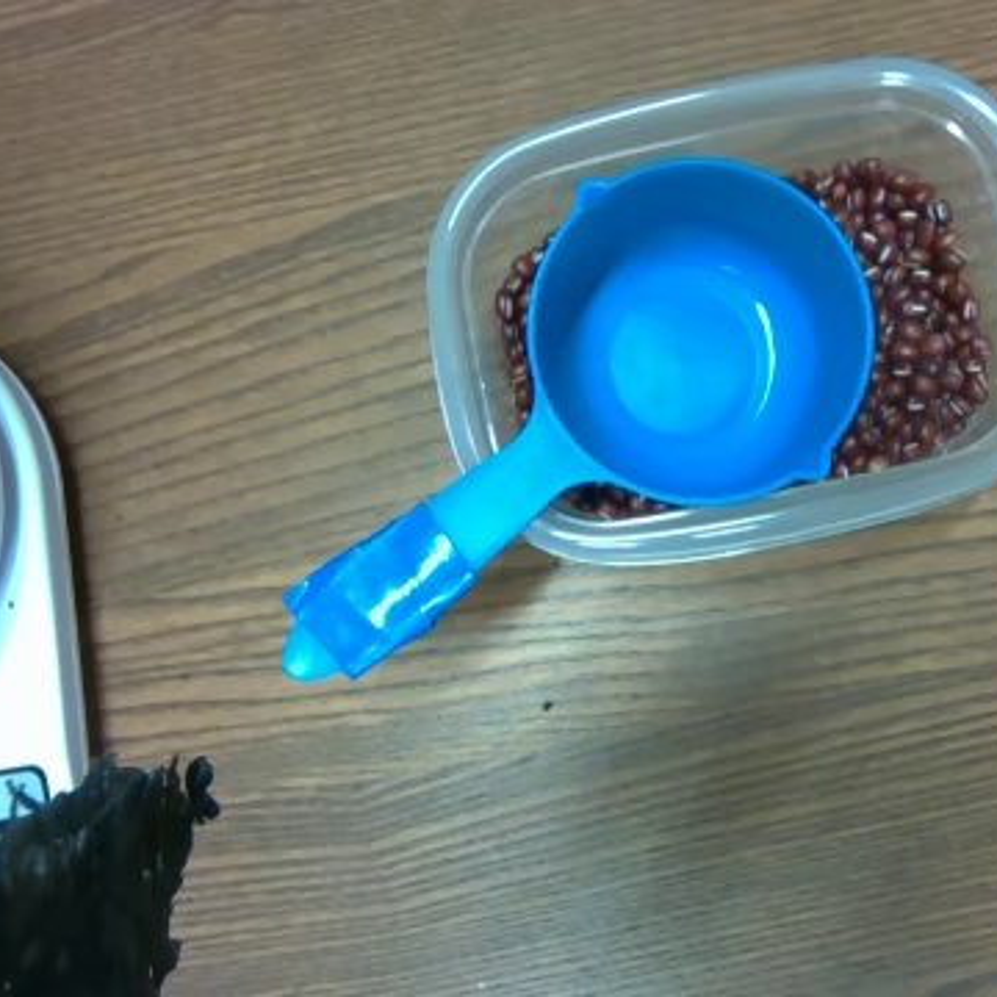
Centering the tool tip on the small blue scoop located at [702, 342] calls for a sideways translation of 20 mm to the right.
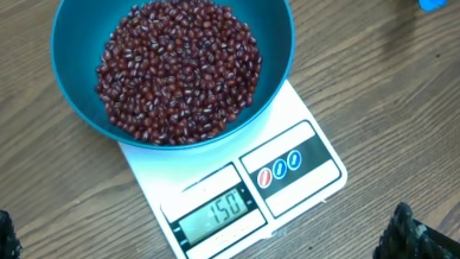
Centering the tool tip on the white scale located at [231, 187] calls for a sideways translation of 21 mm to the right.
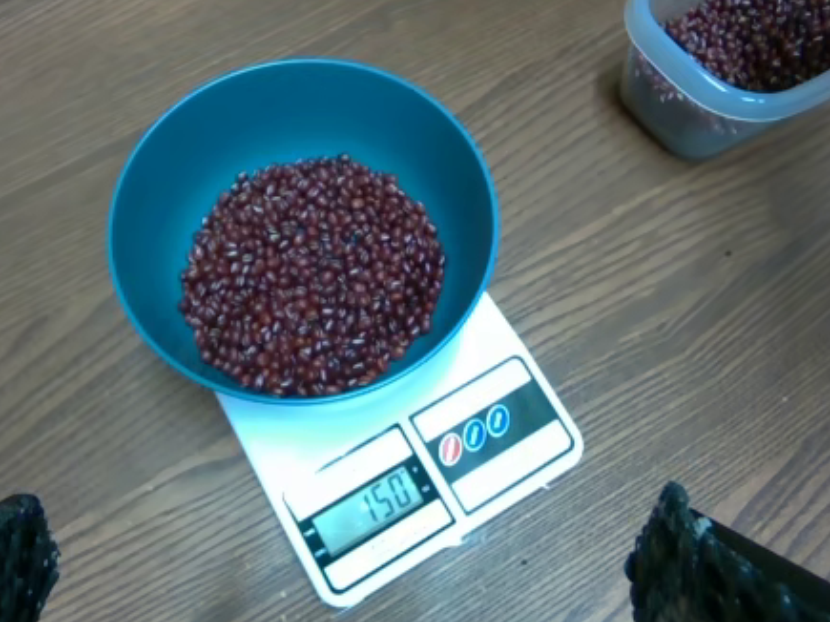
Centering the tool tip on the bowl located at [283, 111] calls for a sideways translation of 37 mm to the left.
